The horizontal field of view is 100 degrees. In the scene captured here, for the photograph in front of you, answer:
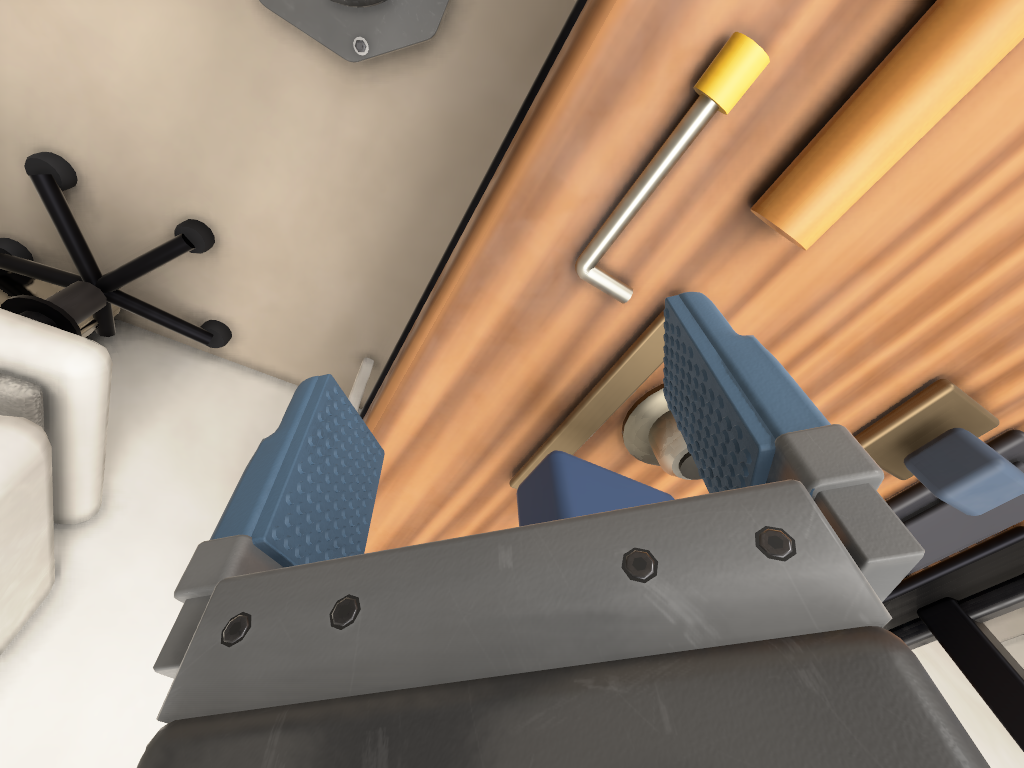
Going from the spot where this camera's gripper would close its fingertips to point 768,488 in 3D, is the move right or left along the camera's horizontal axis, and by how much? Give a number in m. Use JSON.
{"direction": "right", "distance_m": 0.039}

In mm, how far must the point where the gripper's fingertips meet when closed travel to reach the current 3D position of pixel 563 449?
243

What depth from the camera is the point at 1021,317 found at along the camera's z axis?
324 millimetres

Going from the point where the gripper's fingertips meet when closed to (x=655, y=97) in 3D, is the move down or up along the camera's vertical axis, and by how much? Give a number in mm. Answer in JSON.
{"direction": "up", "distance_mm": 149}

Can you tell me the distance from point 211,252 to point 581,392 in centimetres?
104.6

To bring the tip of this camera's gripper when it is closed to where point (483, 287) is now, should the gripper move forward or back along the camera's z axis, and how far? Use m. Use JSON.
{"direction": "forward", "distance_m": 0.152}

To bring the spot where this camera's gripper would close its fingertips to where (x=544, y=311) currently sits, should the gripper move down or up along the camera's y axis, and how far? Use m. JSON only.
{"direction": "up", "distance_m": 0.050}

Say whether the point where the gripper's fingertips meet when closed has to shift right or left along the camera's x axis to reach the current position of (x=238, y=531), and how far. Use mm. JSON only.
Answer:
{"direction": "left", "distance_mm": 54}

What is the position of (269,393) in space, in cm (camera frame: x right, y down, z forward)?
(-66.3, 2.6, 117.4)

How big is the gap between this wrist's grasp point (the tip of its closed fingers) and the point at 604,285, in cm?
16.8

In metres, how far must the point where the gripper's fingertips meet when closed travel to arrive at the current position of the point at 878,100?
0.234

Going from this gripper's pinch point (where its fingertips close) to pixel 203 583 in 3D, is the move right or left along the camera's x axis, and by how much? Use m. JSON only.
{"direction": "left", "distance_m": 0.055}

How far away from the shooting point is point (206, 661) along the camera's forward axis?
63mm

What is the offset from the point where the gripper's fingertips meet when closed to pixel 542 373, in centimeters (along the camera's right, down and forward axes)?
(2.5, -0.8, 19.9)

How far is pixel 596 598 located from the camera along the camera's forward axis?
57mm

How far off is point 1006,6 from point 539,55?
0.795m

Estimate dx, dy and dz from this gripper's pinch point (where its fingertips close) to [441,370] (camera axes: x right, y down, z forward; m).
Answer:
(-0.051, -0.010, 0.191)

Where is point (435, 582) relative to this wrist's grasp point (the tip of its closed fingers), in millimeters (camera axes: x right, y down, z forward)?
(-10, 29, -68)

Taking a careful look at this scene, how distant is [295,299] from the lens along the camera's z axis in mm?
1081

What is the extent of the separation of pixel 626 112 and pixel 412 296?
927 millimetres
